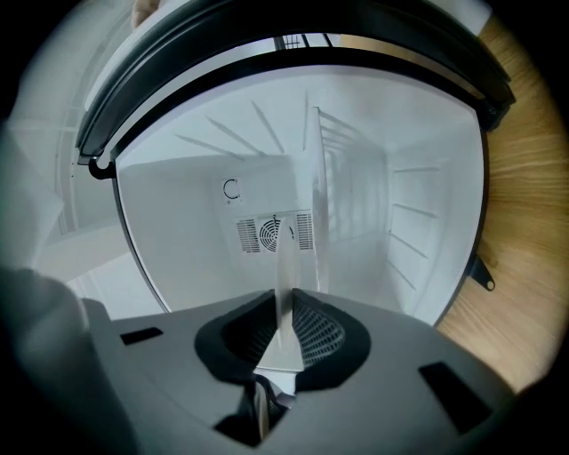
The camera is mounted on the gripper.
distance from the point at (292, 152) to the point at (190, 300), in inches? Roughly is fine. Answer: 13 in
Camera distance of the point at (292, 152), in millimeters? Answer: 231 mm
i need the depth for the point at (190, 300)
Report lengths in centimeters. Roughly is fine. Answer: 19 cm
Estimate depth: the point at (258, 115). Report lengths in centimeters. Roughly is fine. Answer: 10 cm
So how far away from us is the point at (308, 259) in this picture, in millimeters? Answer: 318 mm
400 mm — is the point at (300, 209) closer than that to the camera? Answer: yes
